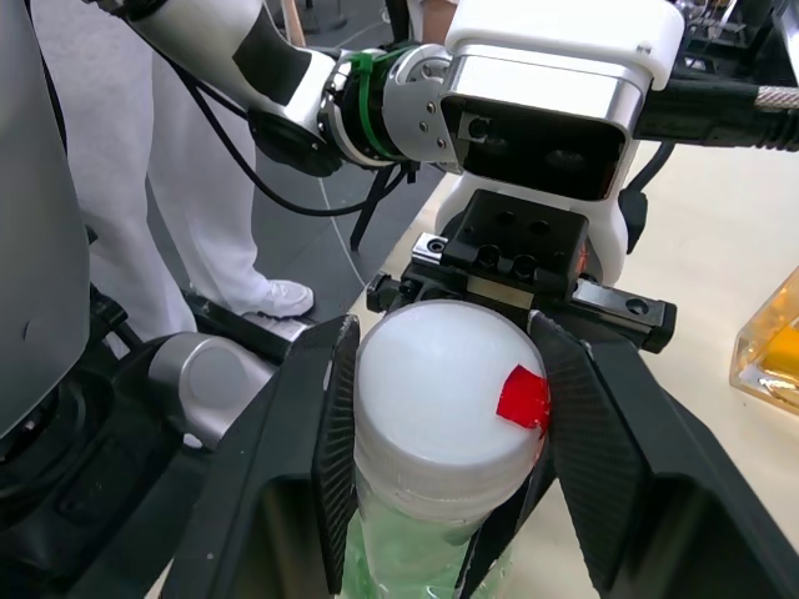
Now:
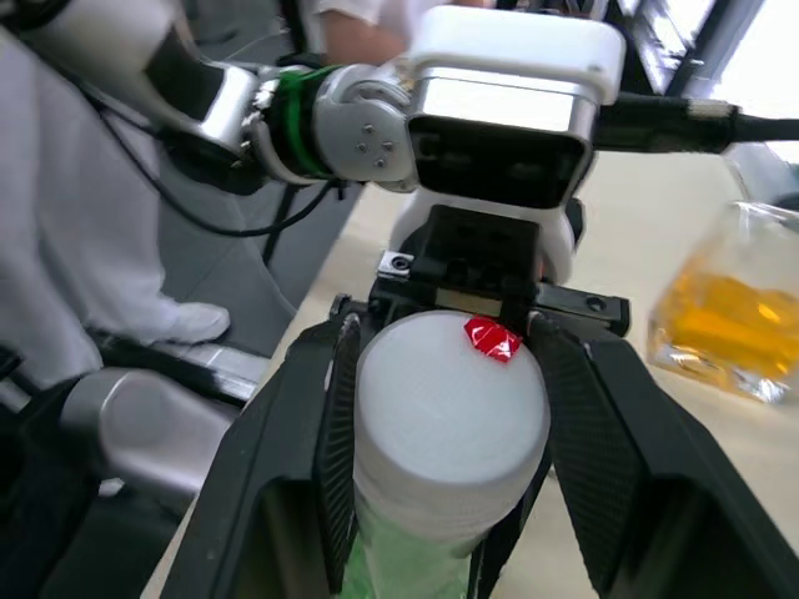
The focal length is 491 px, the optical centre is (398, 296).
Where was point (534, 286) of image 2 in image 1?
[570, 282]
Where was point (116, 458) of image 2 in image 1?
[192, 415]
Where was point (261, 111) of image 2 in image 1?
[335, 93]
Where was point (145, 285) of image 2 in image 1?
[239, 259]
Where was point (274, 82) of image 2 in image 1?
[347, 65]
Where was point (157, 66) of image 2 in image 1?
[245, 52]
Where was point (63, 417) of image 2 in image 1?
[150, 372]
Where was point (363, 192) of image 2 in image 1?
[440, 181]
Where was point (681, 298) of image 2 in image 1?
[776, 316]
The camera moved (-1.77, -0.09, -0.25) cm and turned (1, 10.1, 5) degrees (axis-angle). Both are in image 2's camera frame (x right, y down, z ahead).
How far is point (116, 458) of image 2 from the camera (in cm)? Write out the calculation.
In image 1: (192, 415)
Lens distortion: small
Corrected for the turn = (192, 415) rotated by (-1, -10.1, -5) degrees = (93, 459)
Shift in x = 93 - 116 = -23 px
Pixels from centre = 93 - 398 = -305 px
Depth = (focal length * move right - pixels from centre * move ahead) / shift = (491 * (-1.77) - (-305) * (-0.25)) / (-23) = (-869.07 - 76.25) / (-23) = -945.32 / (-23) = 41.1 cm
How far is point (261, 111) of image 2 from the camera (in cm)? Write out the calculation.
In image 1: (335, 93)
Lens distortion: small
Corrected for the turn = (335, 93) rotated by (-1, -10.1, -5) degrees = (227, 105)
Shift in x = 227 - 261 = -34 px
Pixels from centre = 227 - 398 = -171 px
Depth = (focal length * move right - pixels from centre * move ahead) / shift = (491 * (-1.77) - (-171) * (-0.25)) / (-34) = (-869.07 - 42.75) / (-34) = -911.82 / (-34) = 26.8 cm
